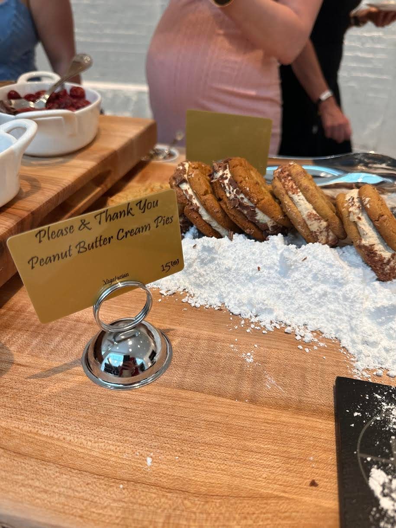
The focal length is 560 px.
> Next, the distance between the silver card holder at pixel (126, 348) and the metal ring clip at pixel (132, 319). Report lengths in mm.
18 mm
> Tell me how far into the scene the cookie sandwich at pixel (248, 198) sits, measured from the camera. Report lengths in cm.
31.7 cm
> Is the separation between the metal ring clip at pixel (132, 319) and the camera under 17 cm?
No
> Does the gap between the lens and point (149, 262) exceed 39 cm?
No
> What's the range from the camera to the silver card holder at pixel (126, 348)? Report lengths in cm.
27.1 cm
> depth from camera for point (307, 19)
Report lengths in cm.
41.1 cm
